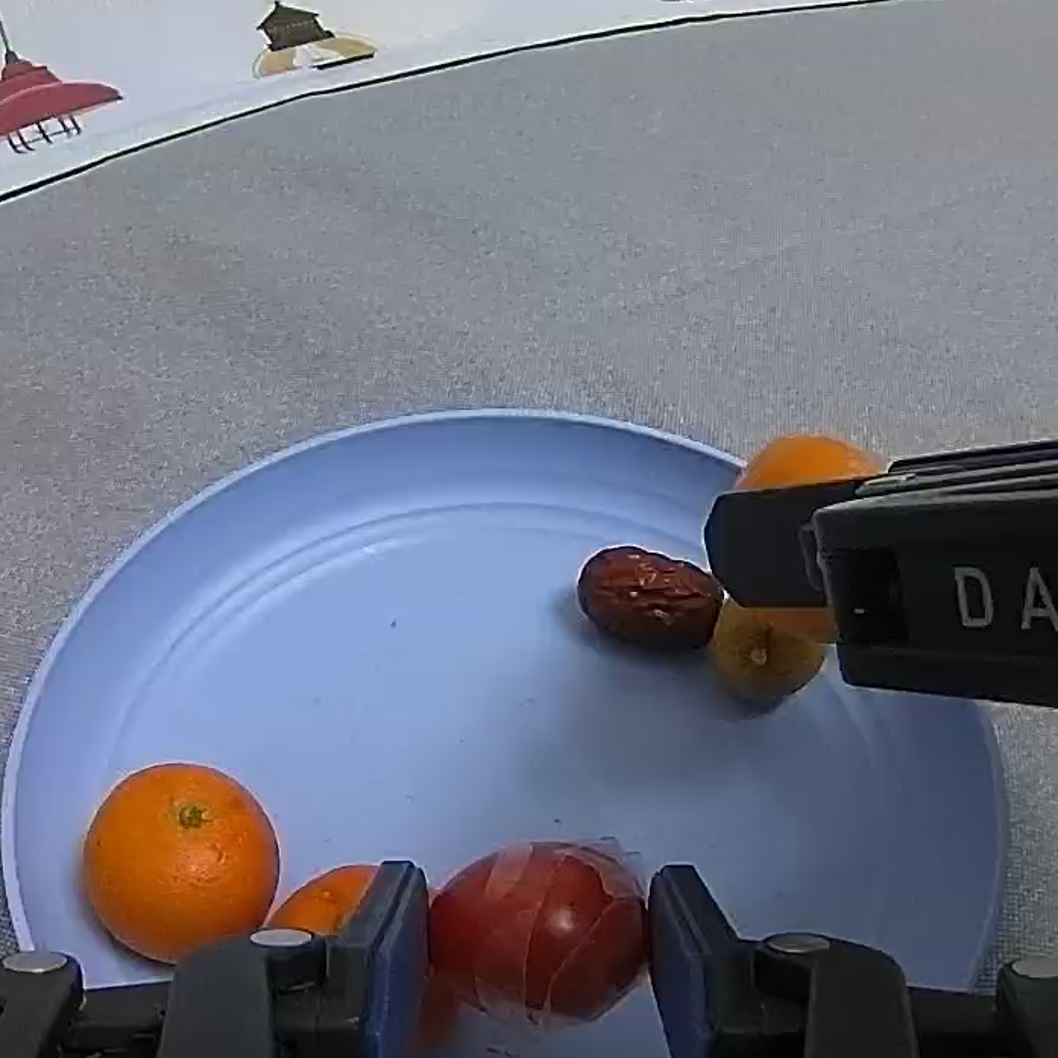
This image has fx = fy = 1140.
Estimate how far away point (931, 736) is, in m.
0.236
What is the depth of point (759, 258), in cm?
39.2
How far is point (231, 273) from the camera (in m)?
0.371
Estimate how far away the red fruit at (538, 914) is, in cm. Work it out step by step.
True size ~ 2.5 cm
Edge pixels: (538, 844), (538, 1025)
Size in the image = 1025 - 844 = 181 px
Depth = focal length * true size / size in the image = 1140 * 2.5 / 181 = 15.7 cm
